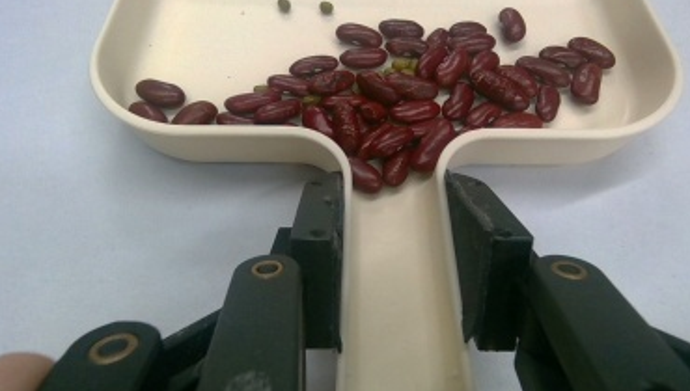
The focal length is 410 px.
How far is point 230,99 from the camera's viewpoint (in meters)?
0.119

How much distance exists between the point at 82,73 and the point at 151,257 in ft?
0.261

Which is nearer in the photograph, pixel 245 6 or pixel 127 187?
pixel 127 187

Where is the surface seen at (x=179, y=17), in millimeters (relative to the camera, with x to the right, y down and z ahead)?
(-62, -67, 153)

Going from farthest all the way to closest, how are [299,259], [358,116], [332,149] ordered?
1. [358,116]
2. [332,149]
3. [299,259]

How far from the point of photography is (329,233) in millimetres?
71

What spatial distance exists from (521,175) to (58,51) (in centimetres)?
16.8

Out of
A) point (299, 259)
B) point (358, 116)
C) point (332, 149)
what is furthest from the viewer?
point (358, 116)

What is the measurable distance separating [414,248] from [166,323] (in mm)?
66

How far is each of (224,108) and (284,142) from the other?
1.60 inches

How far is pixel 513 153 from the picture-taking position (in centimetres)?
10.5

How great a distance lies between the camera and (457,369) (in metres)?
0.083

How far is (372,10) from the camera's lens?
0.156 m

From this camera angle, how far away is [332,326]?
72 millimetres

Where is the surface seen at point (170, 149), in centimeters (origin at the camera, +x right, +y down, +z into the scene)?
(-4.7, -1.2, 10.9)

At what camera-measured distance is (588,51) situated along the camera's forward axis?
133 millimetres

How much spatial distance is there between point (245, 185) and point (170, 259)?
1.17 inches

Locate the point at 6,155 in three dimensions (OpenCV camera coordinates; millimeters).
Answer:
(-107, -13, 128)

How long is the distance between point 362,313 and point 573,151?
6.9 centimetres

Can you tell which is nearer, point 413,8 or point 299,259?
point 299,259

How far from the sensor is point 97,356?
53 millimetres

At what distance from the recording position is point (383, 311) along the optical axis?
3.61 inches
